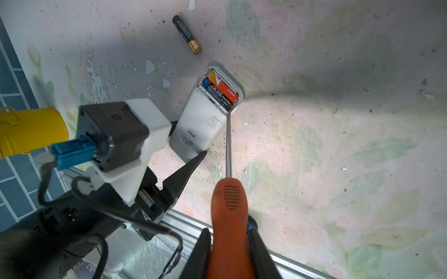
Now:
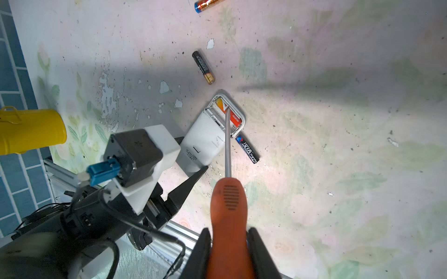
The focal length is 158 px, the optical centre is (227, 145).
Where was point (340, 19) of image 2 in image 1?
out of view
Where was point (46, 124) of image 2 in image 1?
[45, 122]
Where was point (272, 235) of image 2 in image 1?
[279, 220]
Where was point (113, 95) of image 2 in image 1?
[102, 83]
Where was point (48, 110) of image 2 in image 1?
[47, 108]
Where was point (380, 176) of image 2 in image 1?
[409, 141]
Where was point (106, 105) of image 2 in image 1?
[98, 96]
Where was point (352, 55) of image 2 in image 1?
out of view
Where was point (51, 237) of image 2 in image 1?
[25, 236]
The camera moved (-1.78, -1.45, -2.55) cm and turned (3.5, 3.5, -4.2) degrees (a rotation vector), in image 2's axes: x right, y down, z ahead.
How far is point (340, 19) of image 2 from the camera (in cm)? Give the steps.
Match in image 1: out of view, so can't triangulate
Estimated depth ≈ 15.1 cm
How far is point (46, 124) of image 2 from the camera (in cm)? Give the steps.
Match in image 1: (45, 122)
Lens distortion: small
Corrected for the turn = (45, 122) rotated by (-3.5, -3.5, 4.2) degrees = (25, 116)
Shift in x = 25 − 46 = -21 px
Pixels from centre = 25 − 227 = -202 px
Depth = (focal length × move right − pixels from centre × move ahead) / shift = (158 × (-1.78) − (-202) × (-2.55)) / (-21) = (-281.24 − 515.1) / (-21) = -796.34 / (-21) = 37.9 cm
